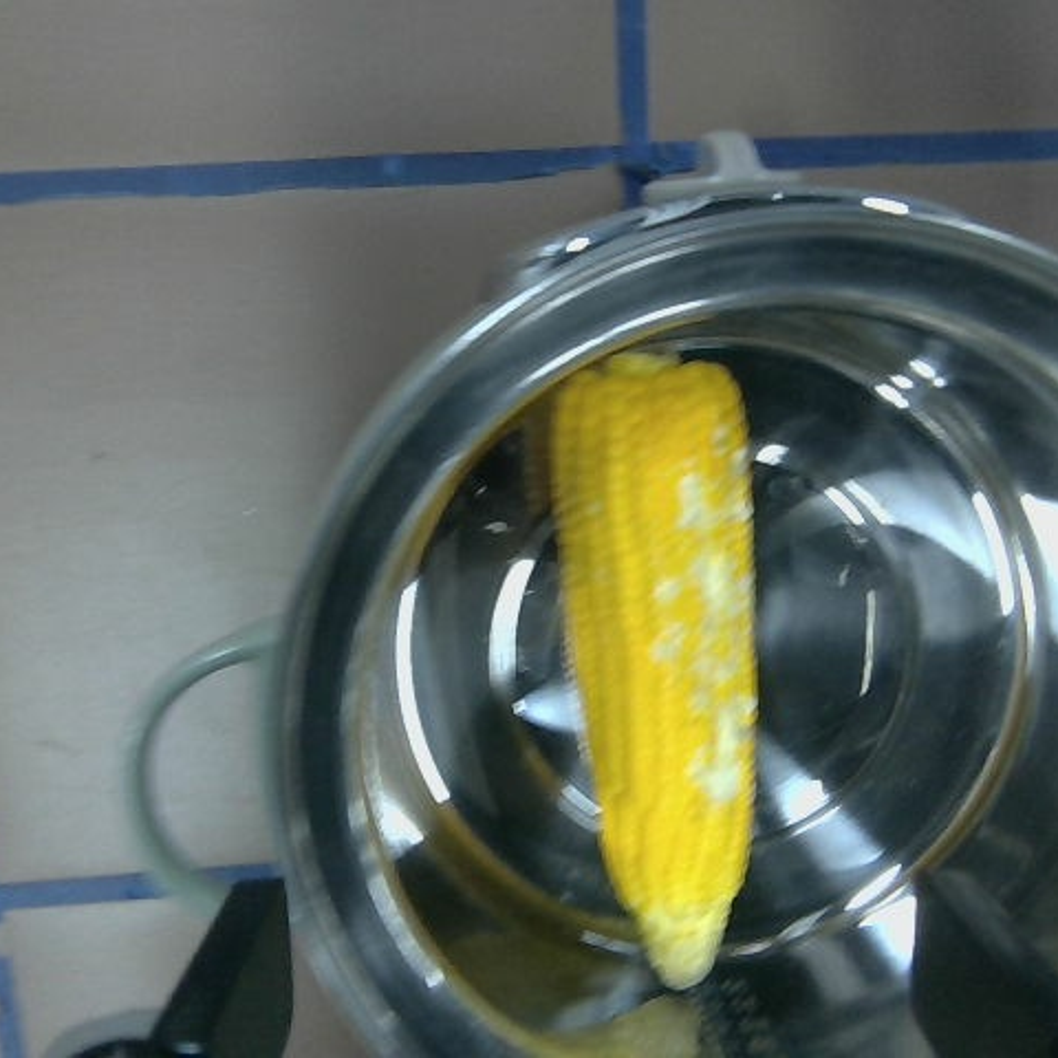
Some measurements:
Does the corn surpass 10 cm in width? No.
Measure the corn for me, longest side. Around 17.9 cm.
